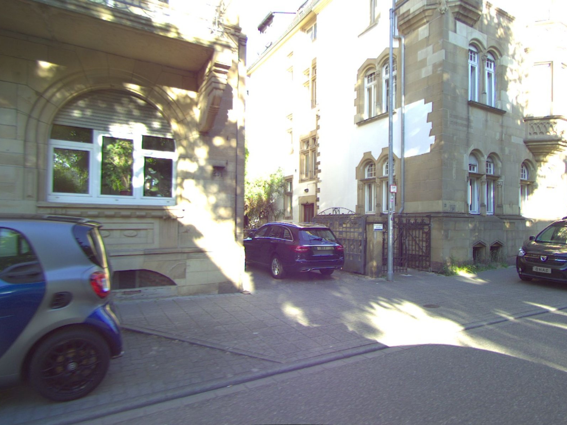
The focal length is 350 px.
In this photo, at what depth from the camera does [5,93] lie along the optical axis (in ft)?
18.0

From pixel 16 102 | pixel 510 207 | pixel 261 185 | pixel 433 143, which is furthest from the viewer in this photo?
pixel 261 185

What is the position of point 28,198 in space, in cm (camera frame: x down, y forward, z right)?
(-21, 562, -401)

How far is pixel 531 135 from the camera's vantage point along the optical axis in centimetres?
1296

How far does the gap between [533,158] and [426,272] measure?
7.34 metres

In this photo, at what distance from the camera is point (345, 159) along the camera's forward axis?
48.4 feet

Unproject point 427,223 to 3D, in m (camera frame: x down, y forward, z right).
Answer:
(0.34, 10.93, 4.59)

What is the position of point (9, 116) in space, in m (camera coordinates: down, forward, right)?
(-1.44, 5.55, -4.25)

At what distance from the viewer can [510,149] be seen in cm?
1272

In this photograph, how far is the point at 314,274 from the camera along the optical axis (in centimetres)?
966

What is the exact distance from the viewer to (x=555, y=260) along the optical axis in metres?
8.47

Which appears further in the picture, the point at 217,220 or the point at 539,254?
the point at 539,254

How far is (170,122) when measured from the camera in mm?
6857

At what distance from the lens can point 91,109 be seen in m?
6.30

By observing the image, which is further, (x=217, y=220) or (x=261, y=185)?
(x=261, y=185)

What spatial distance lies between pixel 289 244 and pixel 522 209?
10613mm

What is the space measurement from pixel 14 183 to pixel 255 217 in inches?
734

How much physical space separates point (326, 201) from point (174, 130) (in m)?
10.1

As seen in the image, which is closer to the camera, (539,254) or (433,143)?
(539,254)

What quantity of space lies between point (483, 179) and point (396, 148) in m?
3.31

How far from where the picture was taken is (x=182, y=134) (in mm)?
6892

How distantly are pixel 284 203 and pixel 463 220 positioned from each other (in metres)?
11.2

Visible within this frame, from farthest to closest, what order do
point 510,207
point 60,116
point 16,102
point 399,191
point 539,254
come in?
point 510,207, point 399,191, point 539,254, point 60,116, point 16,102
